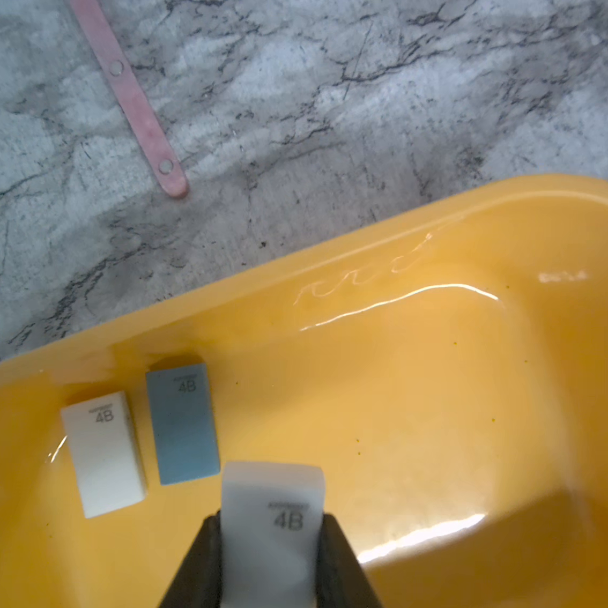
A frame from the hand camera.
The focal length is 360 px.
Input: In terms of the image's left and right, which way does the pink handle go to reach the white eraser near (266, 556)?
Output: Right.
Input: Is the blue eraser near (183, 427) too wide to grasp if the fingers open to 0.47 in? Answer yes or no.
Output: Yes.
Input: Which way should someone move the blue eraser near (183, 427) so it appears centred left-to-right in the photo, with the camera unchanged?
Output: Right.
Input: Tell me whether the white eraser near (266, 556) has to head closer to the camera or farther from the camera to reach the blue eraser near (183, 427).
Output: Farther.
